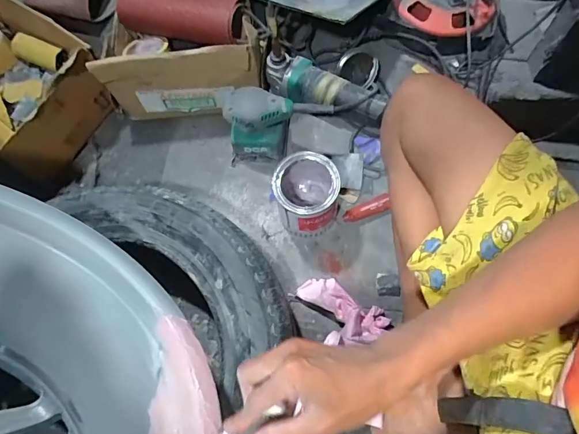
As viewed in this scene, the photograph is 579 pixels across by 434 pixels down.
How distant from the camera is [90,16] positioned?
2.903 feet

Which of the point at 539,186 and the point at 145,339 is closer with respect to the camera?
the point at 539,186

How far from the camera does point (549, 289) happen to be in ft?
1.11

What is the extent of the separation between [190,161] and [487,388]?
25.21 inches

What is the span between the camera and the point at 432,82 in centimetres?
52.7

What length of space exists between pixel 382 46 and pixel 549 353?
2.302ft

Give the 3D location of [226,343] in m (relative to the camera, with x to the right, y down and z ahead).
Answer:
(-0.087, 0.174, 0.572)

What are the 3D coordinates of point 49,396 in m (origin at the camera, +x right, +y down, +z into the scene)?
(-0.326, 0.243, 0.564)

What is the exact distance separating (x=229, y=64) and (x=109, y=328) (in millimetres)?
464

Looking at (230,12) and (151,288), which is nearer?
(151,288)

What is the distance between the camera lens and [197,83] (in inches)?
29.67

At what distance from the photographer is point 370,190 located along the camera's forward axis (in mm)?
775

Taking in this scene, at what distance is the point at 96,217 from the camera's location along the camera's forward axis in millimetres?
635

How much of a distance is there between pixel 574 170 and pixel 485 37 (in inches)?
12.39

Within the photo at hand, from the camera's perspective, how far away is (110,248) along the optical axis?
533 millimetres

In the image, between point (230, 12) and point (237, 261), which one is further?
point (230, 12)

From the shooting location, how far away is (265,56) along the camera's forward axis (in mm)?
825

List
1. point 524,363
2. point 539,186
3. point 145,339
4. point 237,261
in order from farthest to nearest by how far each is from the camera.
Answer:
1. point 237,261
2. point 145,339
3. point 539,186
4. point 524,363

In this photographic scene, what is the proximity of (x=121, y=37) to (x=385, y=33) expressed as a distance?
0.56 m

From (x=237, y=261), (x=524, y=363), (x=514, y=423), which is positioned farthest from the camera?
(x=237, y=261)

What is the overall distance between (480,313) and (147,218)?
0.47 m

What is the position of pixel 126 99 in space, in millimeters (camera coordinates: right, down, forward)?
(-309, -222, 787)

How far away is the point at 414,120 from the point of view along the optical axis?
52.4 centimetres
